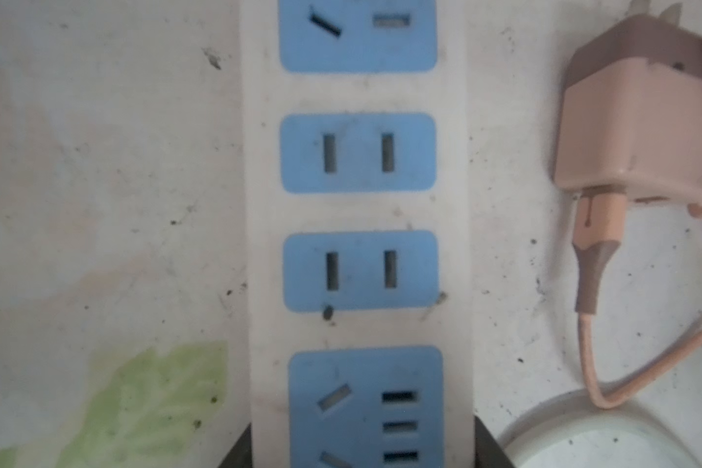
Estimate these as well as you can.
best vertical move in the frame to get closer to the power strip: up
best vertical move in the frame to get closer to the blue socket: up
